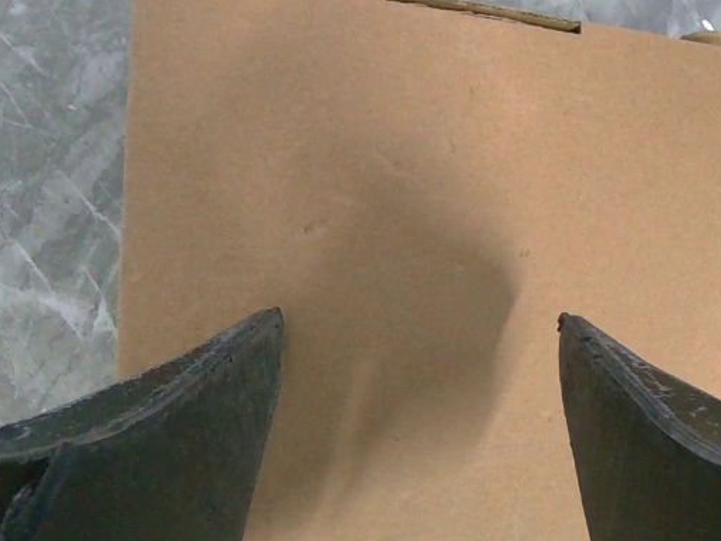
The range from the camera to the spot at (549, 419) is 17.1 cm.
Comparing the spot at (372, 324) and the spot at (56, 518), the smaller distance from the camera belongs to the spot at (56, 518).
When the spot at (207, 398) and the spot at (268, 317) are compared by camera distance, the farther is the spot at (268, 317).
